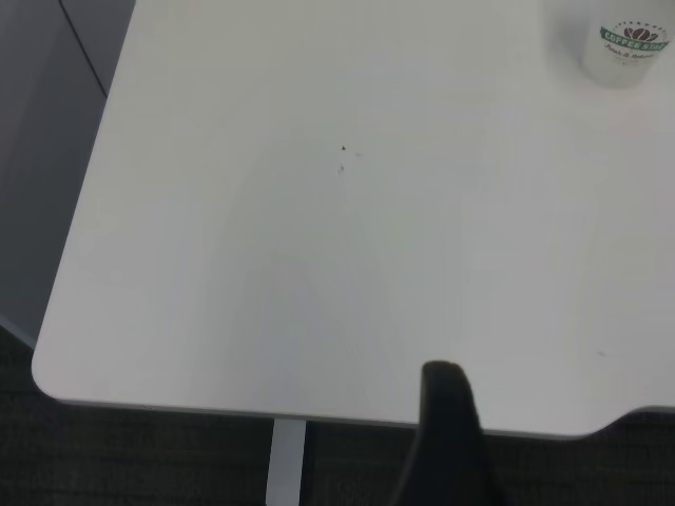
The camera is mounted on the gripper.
Please report the distance between the lens and the spot at pixel (418, 333).
48.4 centimeters
From the camera's point of view, is the spot at pixel (562, 453) more than 92 centimeters away?
Yep
I'd like the distance from the camera to the spot at pixel (571, 228).
52.6 centimeters
Who's closer to the camera, the spot at pixel (546, 59) or the spot at pixel (19, 417)?
The spot at pixel (546, 59)
the depth at the spot at pixel (546, 469)?
118.7 centimeters
